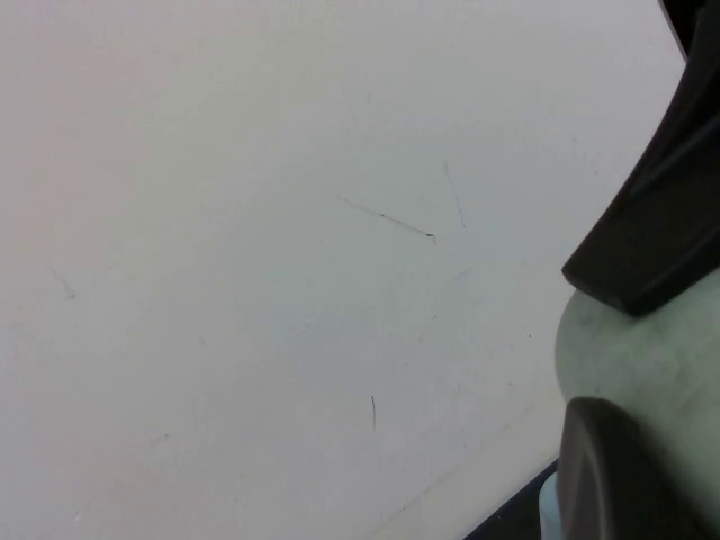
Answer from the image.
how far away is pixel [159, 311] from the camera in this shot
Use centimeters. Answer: approx. 45.3 centimetres
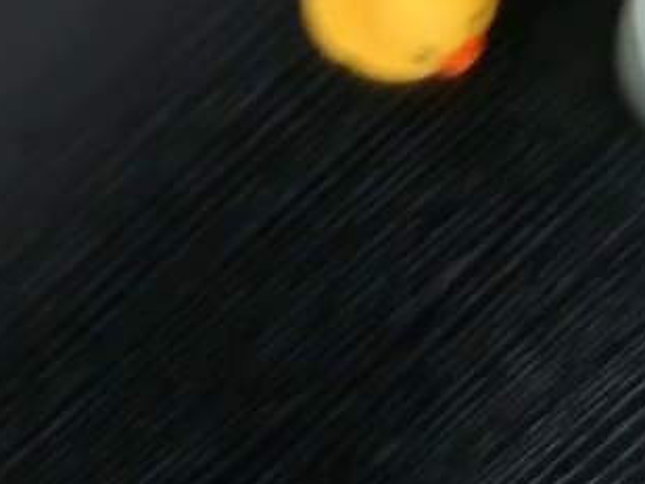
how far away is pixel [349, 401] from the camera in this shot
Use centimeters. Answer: approx. 33.0 centimetres
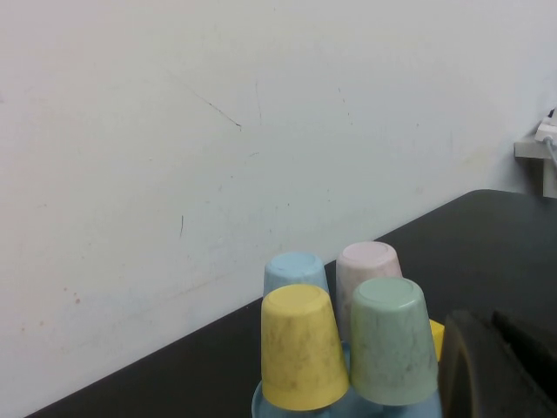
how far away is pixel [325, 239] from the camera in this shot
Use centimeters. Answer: approx. 82.9 centimetres
